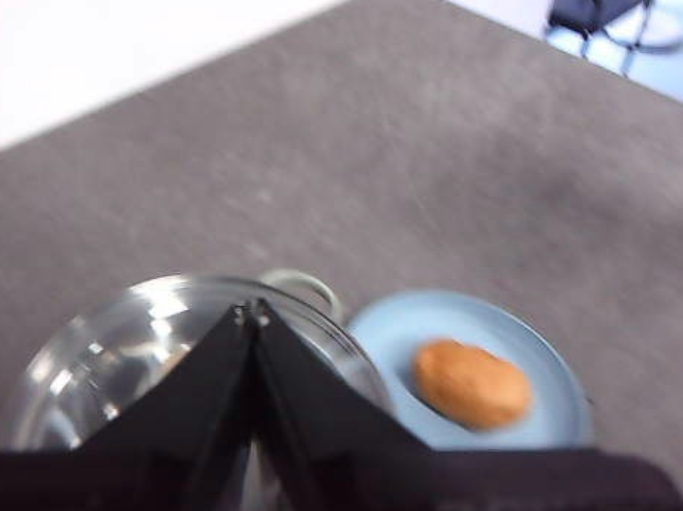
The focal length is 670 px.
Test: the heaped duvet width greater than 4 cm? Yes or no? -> No heaped duvet in view, so I can't say.
Point to the plate. -> (x=528, y=340)
Find the true width of the potato. -> Approximately 6.0 cm.
